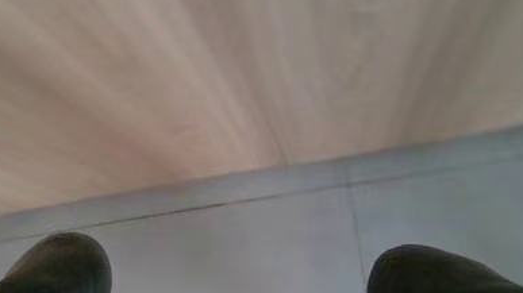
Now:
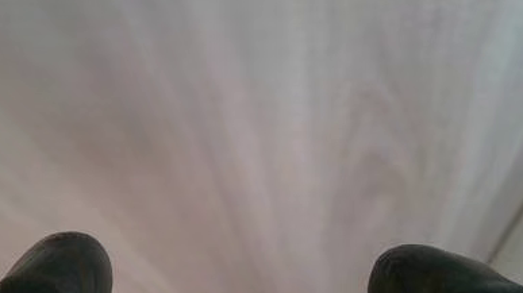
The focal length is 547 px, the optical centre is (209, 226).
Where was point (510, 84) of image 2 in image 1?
out of view
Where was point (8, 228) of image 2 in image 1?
out of view
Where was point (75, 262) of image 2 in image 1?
on the gripper
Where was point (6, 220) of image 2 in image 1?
out of view
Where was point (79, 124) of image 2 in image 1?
out of view
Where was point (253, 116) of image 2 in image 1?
out of view
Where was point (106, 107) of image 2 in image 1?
out of view
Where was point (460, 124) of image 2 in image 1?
out of view
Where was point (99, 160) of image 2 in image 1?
out of view
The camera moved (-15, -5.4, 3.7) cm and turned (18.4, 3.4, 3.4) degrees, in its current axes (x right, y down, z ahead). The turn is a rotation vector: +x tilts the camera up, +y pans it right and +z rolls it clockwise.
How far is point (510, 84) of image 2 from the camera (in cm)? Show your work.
In image 1: out of view, so can't triangulate
Estimated depth ≈ 16.3 cm
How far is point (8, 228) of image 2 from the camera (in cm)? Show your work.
In image 1: out of view, so can't triangulate
Estimated depth ≈ 17.9 cm
